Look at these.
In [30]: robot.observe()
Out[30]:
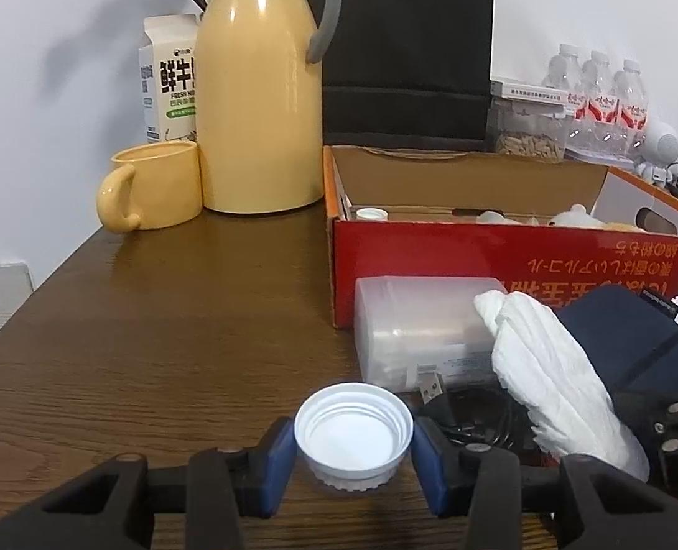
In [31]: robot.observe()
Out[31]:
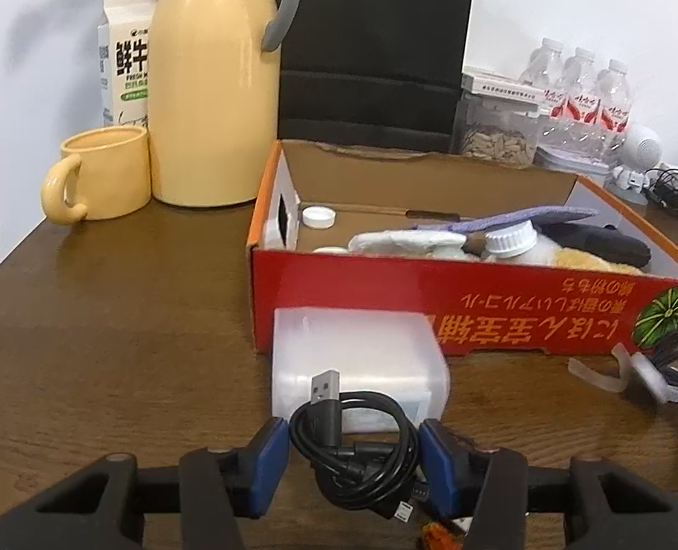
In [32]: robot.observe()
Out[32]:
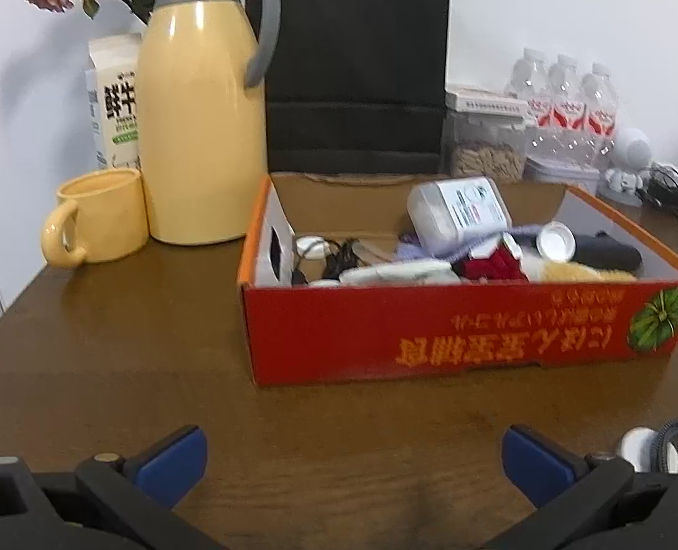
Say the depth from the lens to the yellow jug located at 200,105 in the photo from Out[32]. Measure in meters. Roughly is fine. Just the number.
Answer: 0.41
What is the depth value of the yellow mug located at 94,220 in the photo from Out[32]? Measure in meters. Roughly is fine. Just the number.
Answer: 0.41
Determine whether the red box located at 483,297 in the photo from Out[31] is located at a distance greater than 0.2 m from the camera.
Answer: yep
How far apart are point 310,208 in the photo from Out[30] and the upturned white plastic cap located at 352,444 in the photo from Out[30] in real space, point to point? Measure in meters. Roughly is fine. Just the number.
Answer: 0.37
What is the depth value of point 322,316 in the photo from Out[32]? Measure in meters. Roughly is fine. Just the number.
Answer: 0.25
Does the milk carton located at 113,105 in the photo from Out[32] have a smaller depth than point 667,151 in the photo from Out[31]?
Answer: yep
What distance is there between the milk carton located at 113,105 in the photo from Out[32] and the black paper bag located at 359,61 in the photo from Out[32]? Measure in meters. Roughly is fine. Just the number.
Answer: 0.30
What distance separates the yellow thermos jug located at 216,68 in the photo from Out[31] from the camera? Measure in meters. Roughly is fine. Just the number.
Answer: 0.39
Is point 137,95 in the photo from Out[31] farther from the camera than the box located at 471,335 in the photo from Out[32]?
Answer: yep
